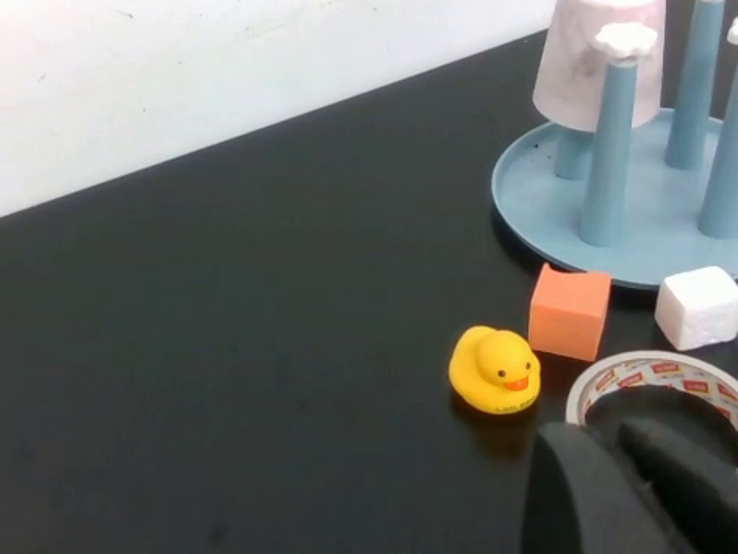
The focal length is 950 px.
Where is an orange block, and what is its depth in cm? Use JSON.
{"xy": [569, 305], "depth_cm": 52.6}
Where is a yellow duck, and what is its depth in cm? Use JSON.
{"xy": [493, 365], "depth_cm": 49.8}
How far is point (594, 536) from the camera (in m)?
0.088
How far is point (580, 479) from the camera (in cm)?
9.7
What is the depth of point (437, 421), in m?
0.508
